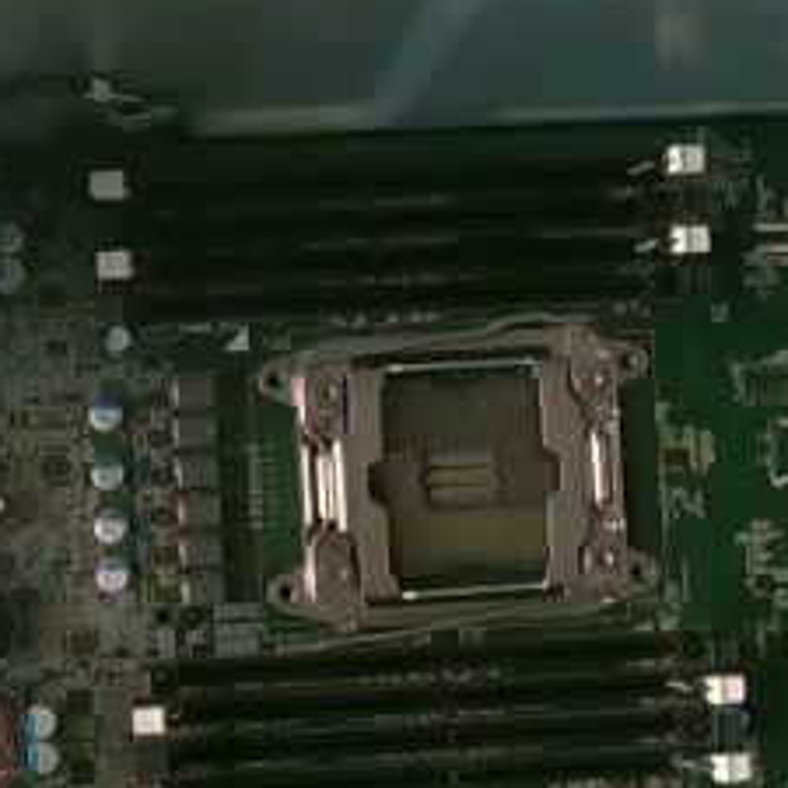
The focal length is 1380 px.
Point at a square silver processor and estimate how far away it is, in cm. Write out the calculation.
Location: (460, 453)
Edge pixels: (302, 485), (620, 465)
Size in pixels = √((620 - 302)² + (485 - 465)²) = 319 px
Actual size ≈ 8.3 cm
Depth = focal length · actual size / size in pixels = 1380 · 8.3 / 319 = 35.9 cm
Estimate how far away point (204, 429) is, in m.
0.356
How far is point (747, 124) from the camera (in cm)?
36.7
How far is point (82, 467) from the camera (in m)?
0.360
